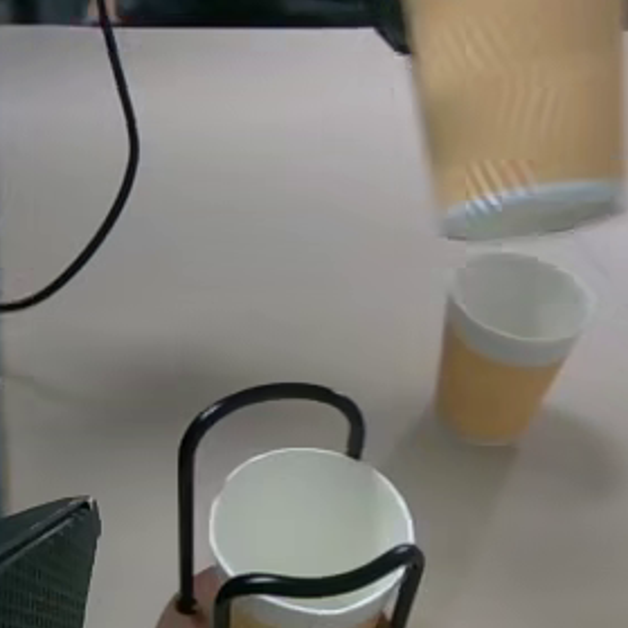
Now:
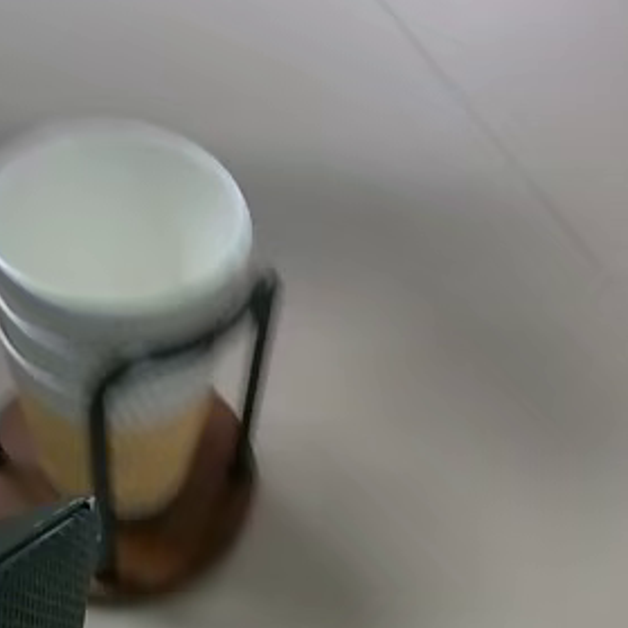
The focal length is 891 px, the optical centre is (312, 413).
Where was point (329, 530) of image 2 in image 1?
out of view
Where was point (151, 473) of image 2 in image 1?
out of view
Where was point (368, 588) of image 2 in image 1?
out of view
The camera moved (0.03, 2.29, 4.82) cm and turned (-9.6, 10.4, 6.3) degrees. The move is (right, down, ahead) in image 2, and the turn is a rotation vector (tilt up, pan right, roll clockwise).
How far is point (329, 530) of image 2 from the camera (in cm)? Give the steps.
In image 1: out of view, so can't triangulate
Depth by eye: about 34.3 cm
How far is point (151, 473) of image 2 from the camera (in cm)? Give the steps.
In image 1: out of view, so can't triangulate
Depth by eye: about 27.8 cm
